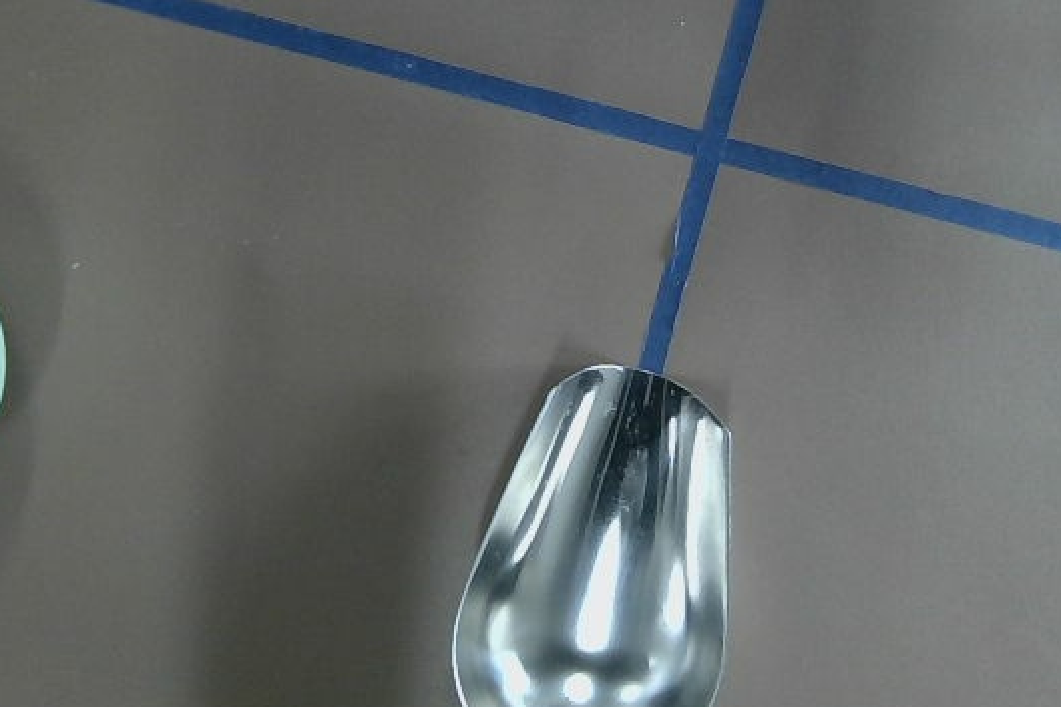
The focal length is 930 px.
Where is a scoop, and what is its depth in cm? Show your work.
Position in the image: (591, 621)
Opposite edges: (464, 595), (726, 603)
Span in pixels = sqrt((726 - 464)**2 + (603 - 595)**2) = 262 px
Actual span ~ 9.6 cm
Depth = focal length * actual span / span in pixels = 930 * 9.6 / 262 = 34.1 cm
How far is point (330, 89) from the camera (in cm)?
35.2
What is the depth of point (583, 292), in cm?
35.7
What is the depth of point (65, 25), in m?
0.350
